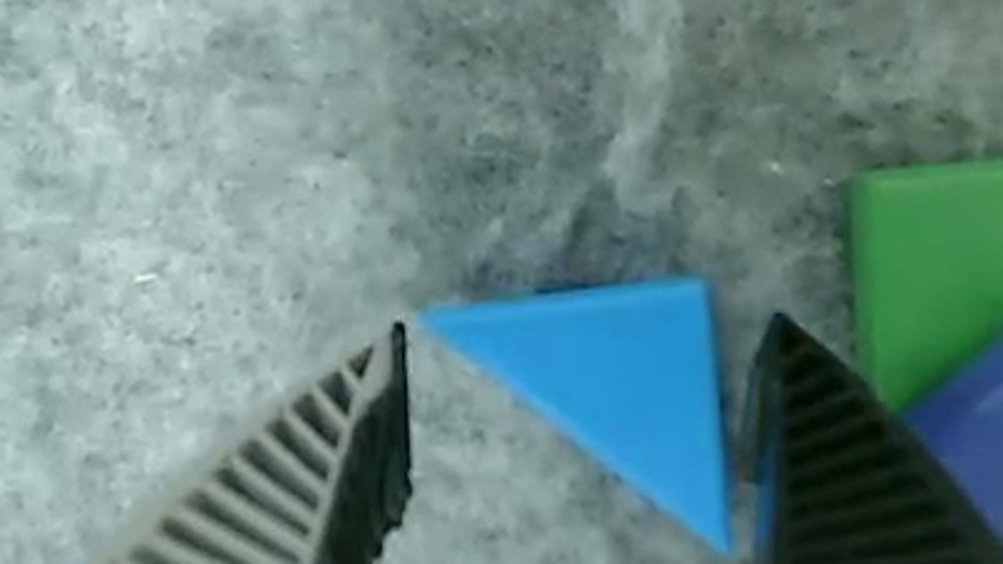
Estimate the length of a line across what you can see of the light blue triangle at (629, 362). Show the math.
True size ≈ 2.3 cm
Edge pixels: (571, 438), (694, 279)
Size in the image = √((694 - 571)² + (438 - 279)²) = 201 px
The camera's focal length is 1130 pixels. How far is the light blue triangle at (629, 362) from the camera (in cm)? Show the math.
Depth = focal length · true size / size in the image = 1130 · 2.3 / 201 = 12.9 cm
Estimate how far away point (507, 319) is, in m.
0.127
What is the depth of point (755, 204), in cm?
13.5
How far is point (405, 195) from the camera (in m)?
0.134
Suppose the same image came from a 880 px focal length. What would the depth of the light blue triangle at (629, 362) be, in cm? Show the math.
Depth = focal length · true size / size in the image = 880 · 2.3 / 201 = 10.1 cm
